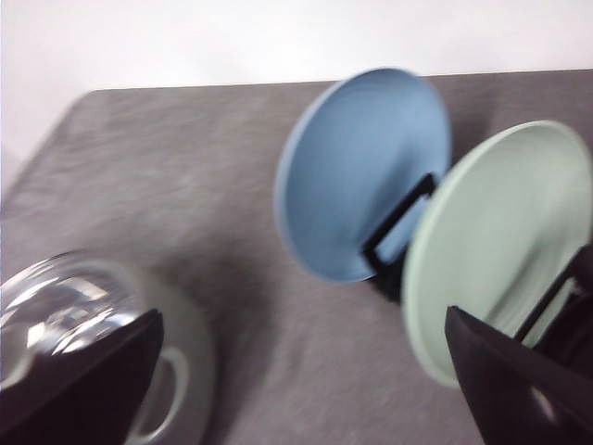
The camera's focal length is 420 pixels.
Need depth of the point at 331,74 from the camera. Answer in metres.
Somewhere near 0.652 metres.
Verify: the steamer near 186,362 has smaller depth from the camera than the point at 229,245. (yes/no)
yes
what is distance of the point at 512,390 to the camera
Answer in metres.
Its depth is about 0.091 metres.
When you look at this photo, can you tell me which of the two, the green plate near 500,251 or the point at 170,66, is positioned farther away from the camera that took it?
I'd go with the point at 170,66.
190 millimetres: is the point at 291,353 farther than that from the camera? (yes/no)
yes
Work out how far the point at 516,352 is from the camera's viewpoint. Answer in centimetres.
The camera is 9.6 centimetres from the point at 516,352.
